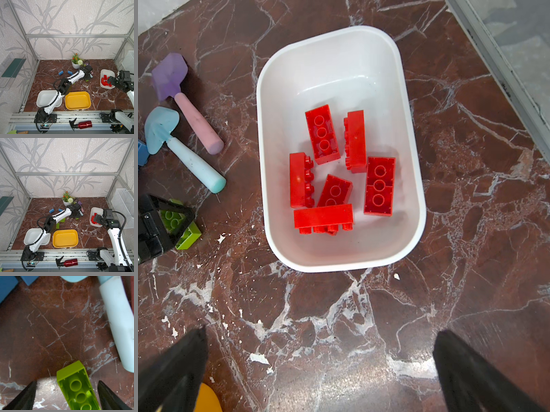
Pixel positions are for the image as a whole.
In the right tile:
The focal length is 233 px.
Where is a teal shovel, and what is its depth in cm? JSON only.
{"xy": [181, 149], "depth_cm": 33.6}
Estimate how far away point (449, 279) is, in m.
0.263
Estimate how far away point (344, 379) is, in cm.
27.4
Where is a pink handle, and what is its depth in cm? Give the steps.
Pixel: (184, 103)
Opposite edges: (176, 94), (219, 152)
Apparent span = sqrt((219 - 176)**2 + (152 - 94)**2) = 72 px
True span ~ 10.7 cm
Depth = focal length * true span / apparent span = 233 * 10.7 / 72 = 34.6 cm
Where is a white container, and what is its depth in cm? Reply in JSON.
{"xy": [338, 45], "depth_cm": 27.2}
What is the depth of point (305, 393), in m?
0.282
